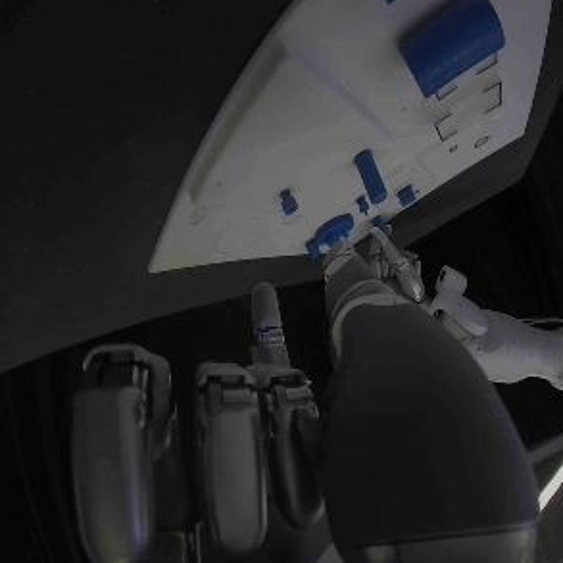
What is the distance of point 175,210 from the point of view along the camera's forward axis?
202 millimetres

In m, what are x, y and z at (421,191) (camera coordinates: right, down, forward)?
(0.218, -0.124, 0.369)

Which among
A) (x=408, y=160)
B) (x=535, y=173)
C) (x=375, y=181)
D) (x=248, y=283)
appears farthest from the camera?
(x=535, y=173)

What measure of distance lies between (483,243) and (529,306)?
0.384 m

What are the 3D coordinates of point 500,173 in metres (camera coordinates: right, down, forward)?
(0.463, -0.216, 0.422)

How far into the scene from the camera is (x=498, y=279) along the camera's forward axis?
1.067 metres

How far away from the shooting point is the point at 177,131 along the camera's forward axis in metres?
0.151

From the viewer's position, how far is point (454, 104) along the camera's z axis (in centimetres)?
16.9

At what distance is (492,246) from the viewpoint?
3.568ft

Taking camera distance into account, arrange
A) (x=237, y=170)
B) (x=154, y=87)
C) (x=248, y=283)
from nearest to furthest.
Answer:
(x=154, y=87), (x=237, y=170), (x=248, y=283)

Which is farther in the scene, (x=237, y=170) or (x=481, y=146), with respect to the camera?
(x=481, y=146)

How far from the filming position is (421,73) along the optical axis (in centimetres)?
12.4

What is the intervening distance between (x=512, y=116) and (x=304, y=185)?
27.4 centimetres

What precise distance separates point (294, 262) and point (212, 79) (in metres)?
0.355

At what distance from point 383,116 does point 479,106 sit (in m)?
0.092

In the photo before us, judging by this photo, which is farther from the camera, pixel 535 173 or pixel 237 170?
pixel 535 173

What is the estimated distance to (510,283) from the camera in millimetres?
1032

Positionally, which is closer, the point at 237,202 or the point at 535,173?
the point at 237,202

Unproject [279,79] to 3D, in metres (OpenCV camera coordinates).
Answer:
(-0.004, -0.085, 0.124)

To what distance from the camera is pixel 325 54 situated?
5.20 inches

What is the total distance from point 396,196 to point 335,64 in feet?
0.837

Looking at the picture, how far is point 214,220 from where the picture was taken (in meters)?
0.241

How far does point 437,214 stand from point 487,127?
35.4cm
